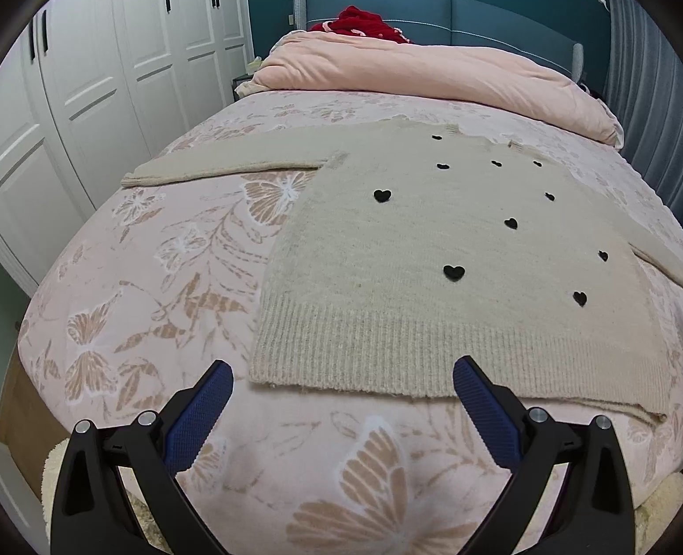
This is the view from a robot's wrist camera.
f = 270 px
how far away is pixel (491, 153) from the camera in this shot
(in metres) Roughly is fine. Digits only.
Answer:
0.41
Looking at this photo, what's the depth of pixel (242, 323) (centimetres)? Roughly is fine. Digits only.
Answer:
21
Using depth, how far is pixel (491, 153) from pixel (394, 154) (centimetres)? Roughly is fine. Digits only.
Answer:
21
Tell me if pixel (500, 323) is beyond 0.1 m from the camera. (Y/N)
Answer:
Y
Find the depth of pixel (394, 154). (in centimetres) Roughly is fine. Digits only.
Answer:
38
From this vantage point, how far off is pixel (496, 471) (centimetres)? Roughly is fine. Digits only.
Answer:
13
